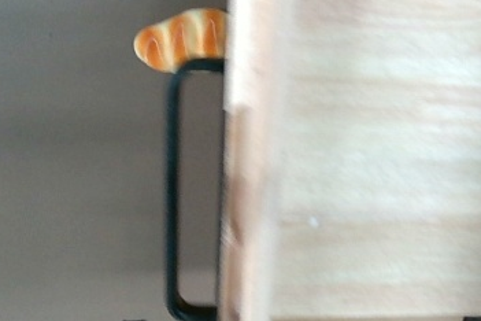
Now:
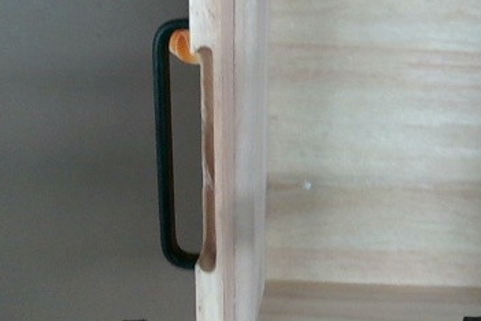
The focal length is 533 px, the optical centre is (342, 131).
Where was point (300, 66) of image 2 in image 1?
[313, 100]
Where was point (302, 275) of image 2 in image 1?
[302, 311]
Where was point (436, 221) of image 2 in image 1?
[440, 254]
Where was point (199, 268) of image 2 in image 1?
out of view
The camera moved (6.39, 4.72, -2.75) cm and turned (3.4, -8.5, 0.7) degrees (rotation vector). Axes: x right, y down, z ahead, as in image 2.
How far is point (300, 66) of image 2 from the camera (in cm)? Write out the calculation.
Match in image 1: (313, 100)
Lens distortion: small
Without the rotation = (313, 100) rotated by (-3.4, 8.5, -0.7) degrees = (392, 132)
Disparity in x = 392 - 300 = 92 px
Pixels from centre = 392 - 342 = 50 px
Depth = (focal length * move right - pixels from centre * move ahead) / disparity = (533 * 6.39 - 50 * (-2.75)) / 92 = (3405.87 - (-137.5)) / 92 = 3543.37 / 92 = 38.5 cm
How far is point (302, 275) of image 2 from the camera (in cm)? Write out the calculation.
Match in image 1: (302, 311)
Lens distortion: small
Without the rotation = (302, 311) rotated by (-3.4, 8.5, -0.7) degrees = (384, 347)
Disparity in x = 384 - 302 = 82 px
Pixels from centre = 384 - 342 = 42 px
Depth = (focal length * move right - pixels from centre * move ahead) / disparity = (533 * 6.39 - 42 * (-2.75)) / 82 = (3405.87 - (-115.5)) / 82 = 3521.37 / 82 = 42.9 cm
